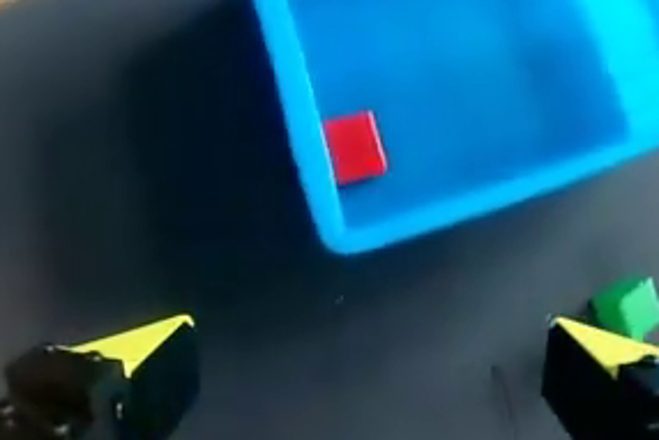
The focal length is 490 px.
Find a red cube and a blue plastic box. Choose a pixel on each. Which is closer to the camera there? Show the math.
Red cube: at (355, 148), depth ≈ 24.2 cm
Blue plastic box: at (494, 12), depth ≈ 28.9 cm
Compare the depths: 24.2 < 28.9
Closer to the camera: red cube
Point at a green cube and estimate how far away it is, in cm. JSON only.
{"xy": [627, 309], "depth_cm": 23.6}
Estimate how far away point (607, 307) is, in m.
0.252
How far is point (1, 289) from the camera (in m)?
0.214
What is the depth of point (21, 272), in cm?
21.9
